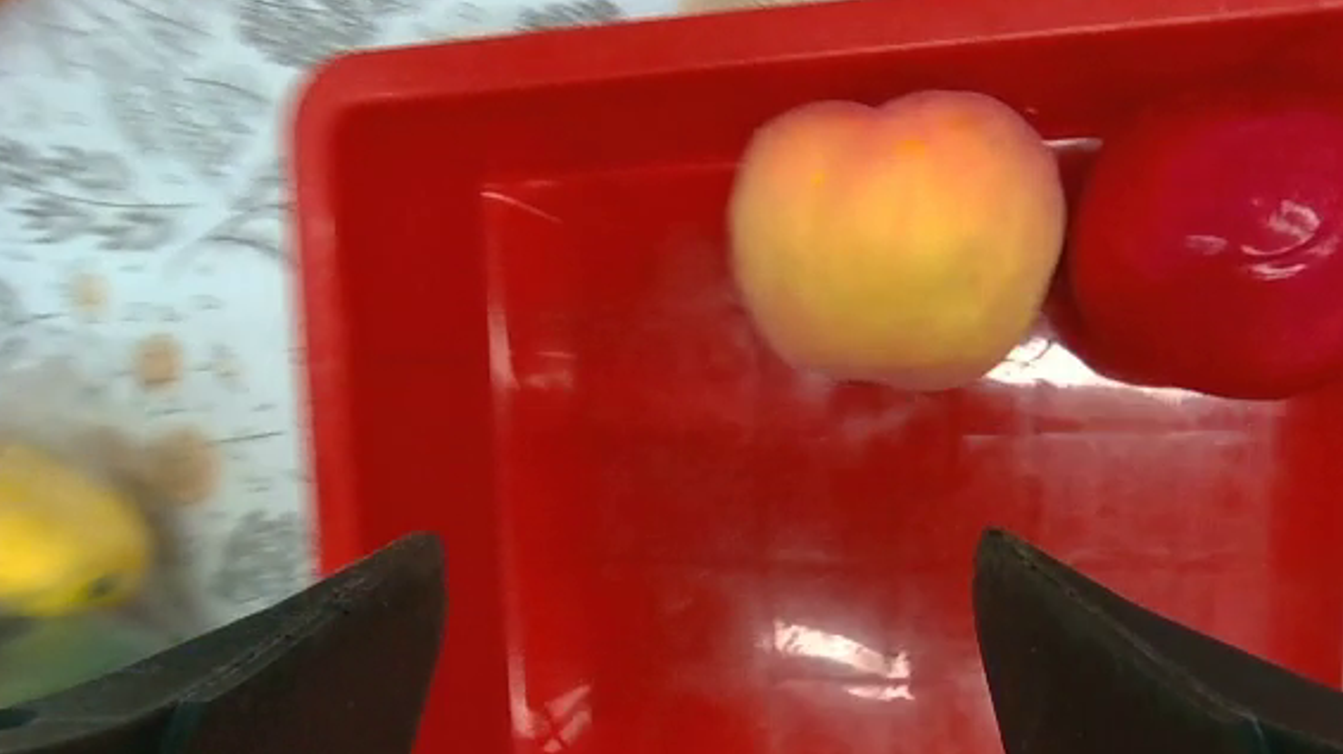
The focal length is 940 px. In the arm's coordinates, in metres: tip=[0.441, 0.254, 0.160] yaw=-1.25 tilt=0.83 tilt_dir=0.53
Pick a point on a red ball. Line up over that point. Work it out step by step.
Red ball: at (1256, 241)
Going straight down, the gripper lands at: (814, 469)
Offset right in the picture ≈ 0.099 m
Offset up in the picture ≈ 0.057 m
Picture right, in the arm's axes = (cos(yaw), sin(yaw)) = (cos(-1.25), sin(-1.25)) = (0.315, -0.949)
Picture up, in the arm's axes = (-sin(yaw), cos(yaw)) = (0.949, 0.315)
Move = offset right · picture right + offset up · picture up = 0.099 · (0.315, -0.949) + 0.057 · (0.949, 0.315) = (0.085, -0.076) m
New position = tip + move = (0.441, 0.254) + (0.085, -0.076) = (0.526, 0.178) m
Distance to move = √(0.085² + (-0.076)²) = 0.114 m
Already lined up (within 0.02 m)? 0.114 ≥ 0.02, so no
